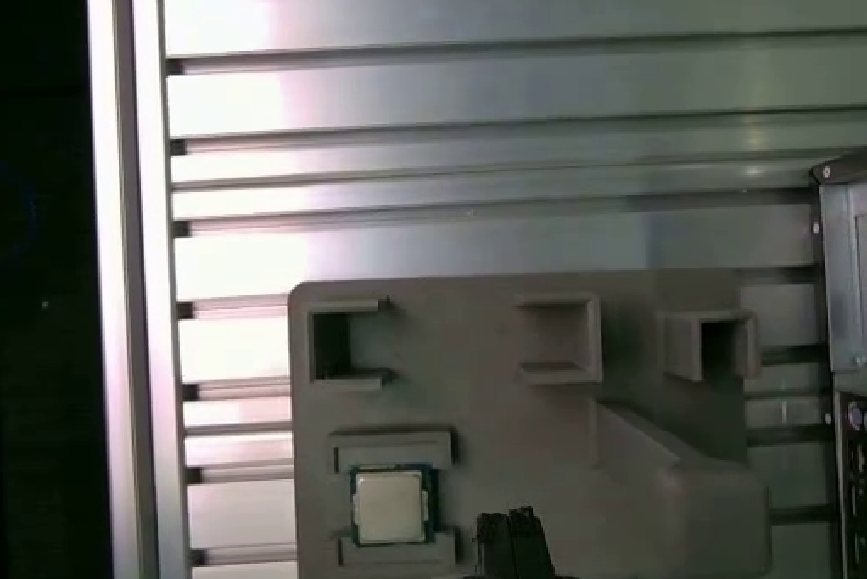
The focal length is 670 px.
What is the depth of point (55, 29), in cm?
115.0
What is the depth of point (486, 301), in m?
0.323
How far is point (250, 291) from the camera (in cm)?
32.6
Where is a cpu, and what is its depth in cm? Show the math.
Pixel: (389, 503)
Edges: (351, 506), (439, 501)
Span in the image = √((439 − 351)² + (506 − 501)²) = 88 px
Real span ≈ 4.0 cm
Distance = focal length × real span / span in the image = 670 × 4.0 / 88 = 30.5 cm
